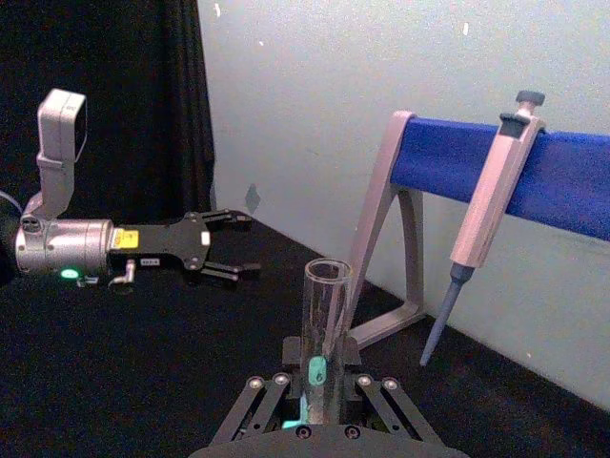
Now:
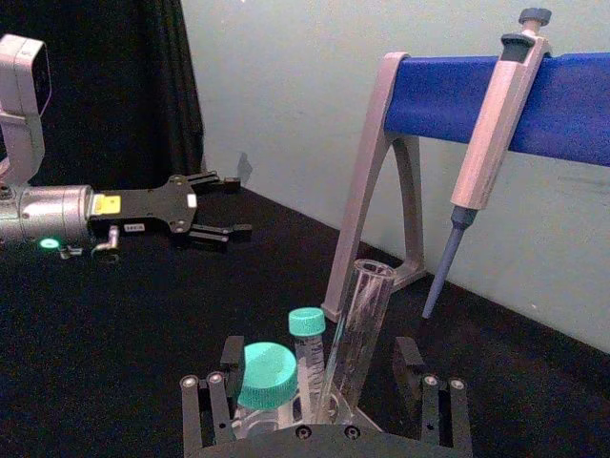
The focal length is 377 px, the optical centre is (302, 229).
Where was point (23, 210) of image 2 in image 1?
[49, 242]
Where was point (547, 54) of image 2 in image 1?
[541, 130]
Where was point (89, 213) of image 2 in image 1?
[109, 247]
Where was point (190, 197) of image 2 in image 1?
[204, 234]
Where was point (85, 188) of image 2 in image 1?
[107, 222]
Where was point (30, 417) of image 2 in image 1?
[40, 444]
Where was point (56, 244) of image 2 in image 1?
[76, 275]
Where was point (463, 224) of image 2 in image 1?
[461, 280]
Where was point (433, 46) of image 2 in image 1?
[439, 103]
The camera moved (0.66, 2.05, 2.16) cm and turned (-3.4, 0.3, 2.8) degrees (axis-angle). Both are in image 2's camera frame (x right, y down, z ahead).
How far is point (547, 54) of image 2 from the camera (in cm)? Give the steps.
Same point in image 1: (541, 130)
Lens distortion: small
With the camera's turn undone = (541, 130) rotated by (3.4, -0.3, -2.8) degrees = (537, 94)
Shift in y = 94 - 54 = 40 px
Pixels from centre = 94 - 229 = -135 px
Depth = (focal length * move down - pixels from centre * move ahead) / shift = (377 * 2.05 - (-135) * 2.16) / 40 = (772.85 - (-291.6)) / 40 = 1064.45 / 40 = 26.6 cm
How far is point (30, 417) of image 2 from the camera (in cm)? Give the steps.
Same point in image 1: (40, 444)
Lens distortion: small
With the camera's turn undone = (40, 444) rotated by (3.4, -0.3, -2.8) degrees = (56, 428)
Shift in x = 56 - 30 = 26 px
Pixels from centre = 56 - 302 = -246 px
Depth = (focal length * move right - pixels from centre * move ahead) / shift = (377 * 0.66 - (-246) * 2.16) / 26 = (248.82 - (-531.36)) / 26 = 780.18 / 26 = 30.0 cm
